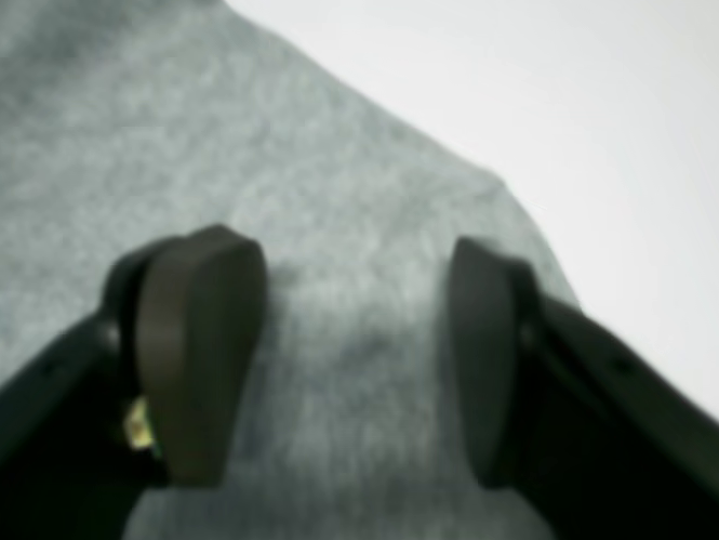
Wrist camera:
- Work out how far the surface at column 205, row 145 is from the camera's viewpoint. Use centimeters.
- approx. 13.1 centimeters
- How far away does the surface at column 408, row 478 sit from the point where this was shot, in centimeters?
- approx. 10.8 centimeters
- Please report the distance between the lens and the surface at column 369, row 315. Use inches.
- approx. 4.6 inches
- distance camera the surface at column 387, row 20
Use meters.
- approx. 0.141 meters
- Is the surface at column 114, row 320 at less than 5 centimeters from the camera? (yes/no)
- no
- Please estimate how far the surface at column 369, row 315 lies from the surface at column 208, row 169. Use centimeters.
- approx. 4.8 centimeters
